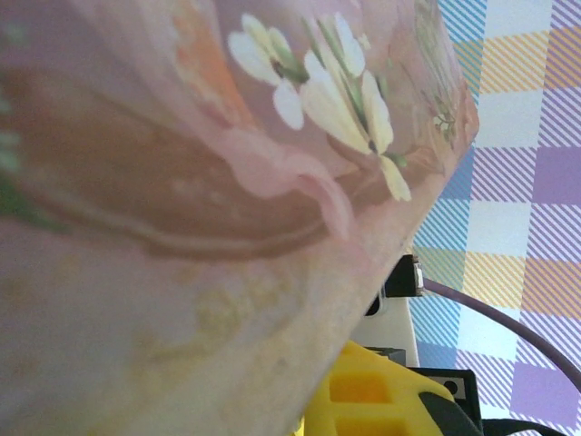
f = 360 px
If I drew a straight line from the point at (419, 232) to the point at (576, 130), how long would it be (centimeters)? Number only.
27.8
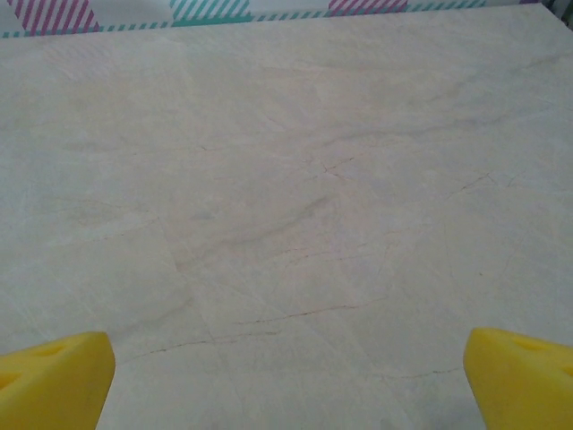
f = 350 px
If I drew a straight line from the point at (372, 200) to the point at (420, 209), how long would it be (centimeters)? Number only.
2.7
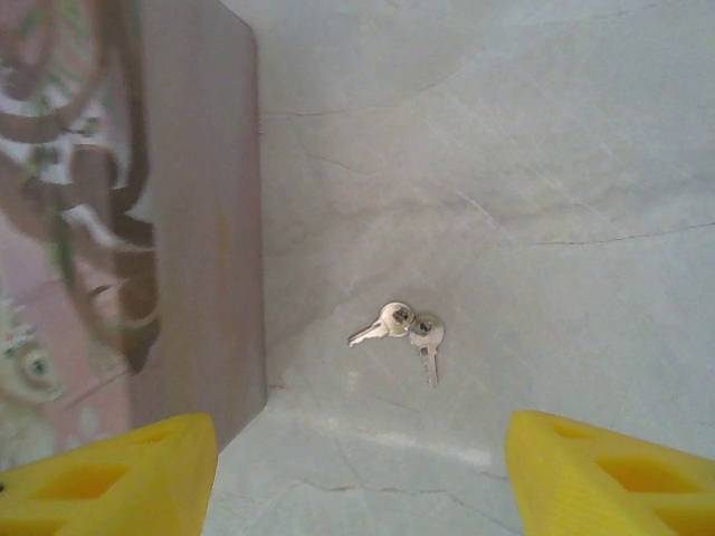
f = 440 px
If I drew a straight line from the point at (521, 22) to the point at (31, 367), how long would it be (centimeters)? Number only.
18.9
